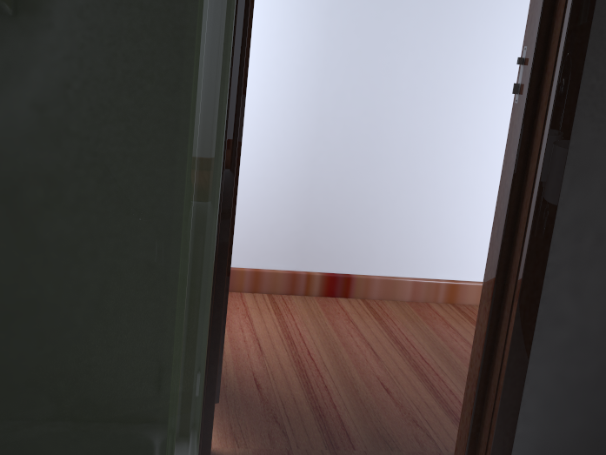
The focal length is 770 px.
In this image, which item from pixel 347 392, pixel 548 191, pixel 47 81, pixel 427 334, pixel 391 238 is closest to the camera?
pixel 47 81

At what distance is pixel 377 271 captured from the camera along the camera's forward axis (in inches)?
139

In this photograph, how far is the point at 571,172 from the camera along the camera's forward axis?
1.86 m

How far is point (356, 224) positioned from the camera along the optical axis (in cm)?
347

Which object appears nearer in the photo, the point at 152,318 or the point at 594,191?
the point at 152,318

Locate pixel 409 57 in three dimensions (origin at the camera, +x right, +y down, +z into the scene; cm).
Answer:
(46, -73, 334)

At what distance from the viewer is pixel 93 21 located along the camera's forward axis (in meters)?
0.90

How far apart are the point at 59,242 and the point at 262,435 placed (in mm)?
1341

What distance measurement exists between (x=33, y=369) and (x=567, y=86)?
1365 mm

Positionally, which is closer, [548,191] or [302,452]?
[548,191]

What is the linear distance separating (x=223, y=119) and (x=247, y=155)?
2.37 metres

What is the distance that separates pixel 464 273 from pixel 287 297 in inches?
33.5

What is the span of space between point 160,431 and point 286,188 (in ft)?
7.85

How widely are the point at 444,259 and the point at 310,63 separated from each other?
3.57 ft

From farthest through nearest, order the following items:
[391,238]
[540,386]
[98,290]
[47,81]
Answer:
[391,238]
[540,386]
[98,290]
[47,81]

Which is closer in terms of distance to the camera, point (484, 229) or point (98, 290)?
point (98, 290)

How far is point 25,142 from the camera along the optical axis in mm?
919

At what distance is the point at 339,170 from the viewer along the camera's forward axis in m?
3.40

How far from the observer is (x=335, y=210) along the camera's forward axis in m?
3.44

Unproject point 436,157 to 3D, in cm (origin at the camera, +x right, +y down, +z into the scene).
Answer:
(60, -31, 346)

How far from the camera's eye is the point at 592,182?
6.16ft

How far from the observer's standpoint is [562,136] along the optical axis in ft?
6.02

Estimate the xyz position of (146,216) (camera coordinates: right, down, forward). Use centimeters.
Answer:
(-20, -1, 96)
